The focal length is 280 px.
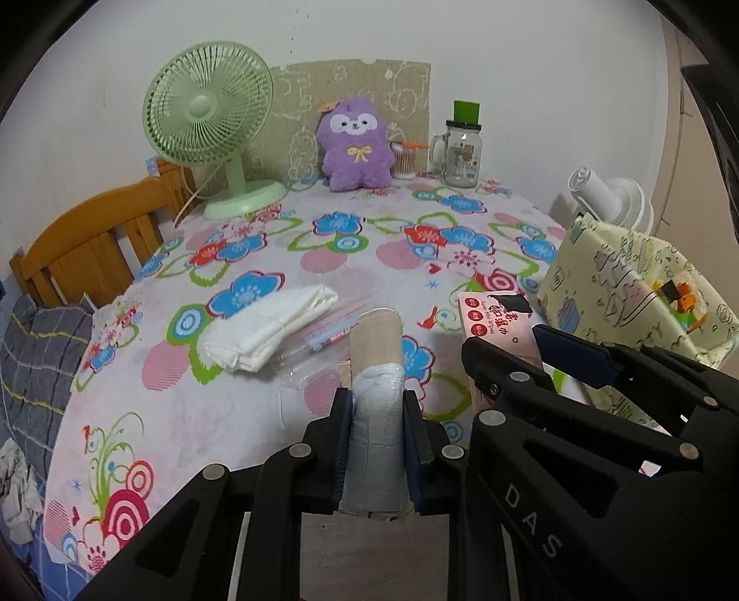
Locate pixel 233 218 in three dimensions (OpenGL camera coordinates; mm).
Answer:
(-240, 180, -425)

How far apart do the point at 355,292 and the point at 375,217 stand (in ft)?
0.584

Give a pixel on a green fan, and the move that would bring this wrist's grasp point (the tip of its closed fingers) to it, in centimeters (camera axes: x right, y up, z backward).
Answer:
[212,125], offset (-23.2, 32.1, -15.8)

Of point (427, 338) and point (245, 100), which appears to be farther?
point (245, 100)

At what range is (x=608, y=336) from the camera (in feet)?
0.471

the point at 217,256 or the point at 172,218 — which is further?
the point at 172,218

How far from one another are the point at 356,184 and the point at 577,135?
0.716 meters

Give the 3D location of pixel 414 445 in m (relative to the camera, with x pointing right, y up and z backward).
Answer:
(0.012, -0.036, -0.077)

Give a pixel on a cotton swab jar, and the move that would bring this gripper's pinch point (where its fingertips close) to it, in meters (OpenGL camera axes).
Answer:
(405,159), offset (0.068, 0.371, -0.382)

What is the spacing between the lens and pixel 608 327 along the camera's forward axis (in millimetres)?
144

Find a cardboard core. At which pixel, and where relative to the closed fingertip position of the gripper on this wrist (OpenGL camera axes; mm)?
[375, 406], offset (1, 3, 25)

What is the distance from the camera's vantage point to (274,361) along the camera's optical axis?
20.5 cm

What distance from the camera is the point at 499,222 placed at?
0.390 metres

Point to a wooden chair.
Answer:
[93,241]

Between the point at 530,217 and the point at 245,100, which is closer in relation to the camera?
the point at 245,100

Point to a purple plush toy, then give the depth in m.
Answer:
(356, 148), 0.446 m

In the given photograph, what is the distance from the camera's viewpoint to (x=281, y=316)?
0.601ft

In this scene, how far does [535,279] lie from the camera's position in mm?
278

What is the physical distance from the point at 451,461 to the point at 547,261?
1.092ft

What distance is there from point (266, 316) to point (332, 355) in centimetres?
5.7

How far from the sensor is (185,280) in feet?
0.955

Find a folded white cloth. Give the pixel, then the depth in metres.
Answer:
(272, 331), 0.174 metres

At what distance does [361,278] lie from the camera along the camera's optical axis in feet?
0.917
